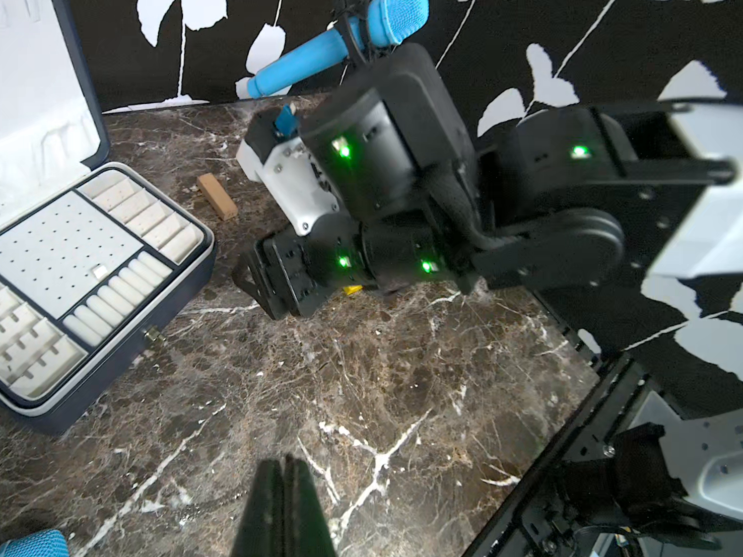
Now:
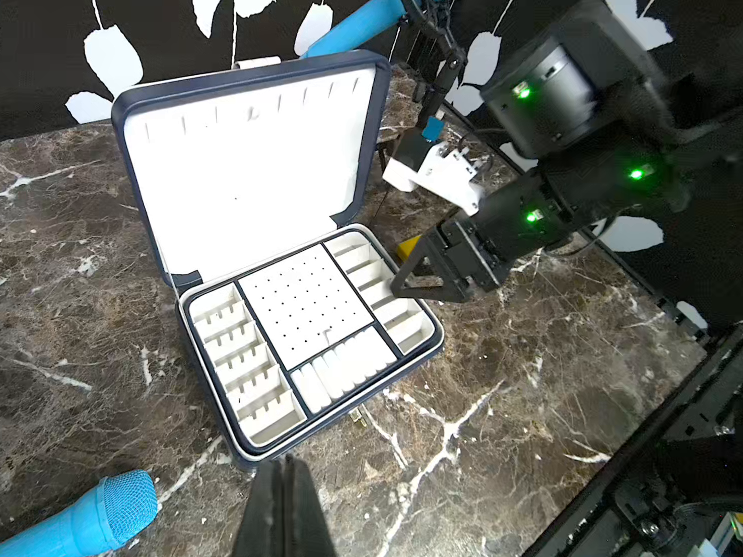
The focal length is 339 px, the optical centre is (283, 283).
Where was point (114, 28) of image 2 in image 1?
hidden
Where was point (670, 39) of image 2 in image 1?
[577, 100]
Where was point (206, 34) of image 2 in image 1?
[152, 43]
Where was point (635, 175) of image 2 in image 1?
moved
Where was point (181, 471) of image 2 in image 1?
[101, 523]
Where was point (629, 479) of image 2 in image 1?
[535, 499]
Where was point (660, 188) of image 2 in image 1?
moved
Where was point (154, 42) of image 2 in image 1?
[93, 45]
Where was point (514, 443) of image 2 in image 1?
[438, 471]
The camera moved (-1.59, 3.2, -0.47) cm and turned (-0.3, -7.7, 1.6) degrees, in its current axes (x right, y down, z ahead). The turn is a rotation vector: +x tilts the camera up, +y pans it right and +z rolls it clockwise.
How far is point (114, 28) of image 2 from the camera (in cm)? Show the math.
Same point in image 1: hidden, so can't triangulate
Estimated depth ≈ 47.7 cm
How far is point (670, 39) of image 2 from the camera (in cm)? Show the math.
Same point in image 1: (577, 100)
Lens distortion: small, but non-square pixels can throw off triangulation
Estimated depth ≈ 48.0 cm
